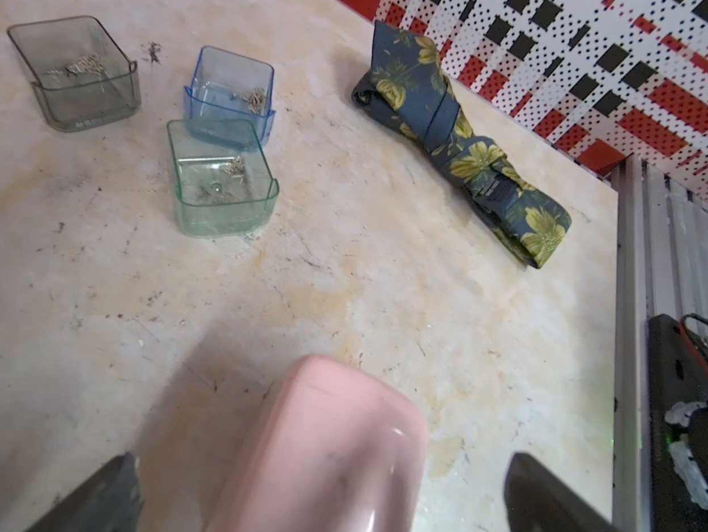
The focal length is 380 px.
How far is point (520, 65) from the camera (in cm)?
43.3
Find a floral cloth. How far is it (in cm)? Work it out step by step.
Location: (405, 93)
Edge pixels: (372, 51), (564, 235)
Apparent size = sqrt((564 - 372)^2 + (235 - 51)^2) = 266 px
Physical size ≈ 19.9 cm
Distance from the camera = focal length * physical size / apparent size = 380 * 19.9 / 266 = 28.4 cm
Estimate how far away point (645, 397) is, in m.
0.264
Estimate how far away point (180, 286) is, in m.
0.206
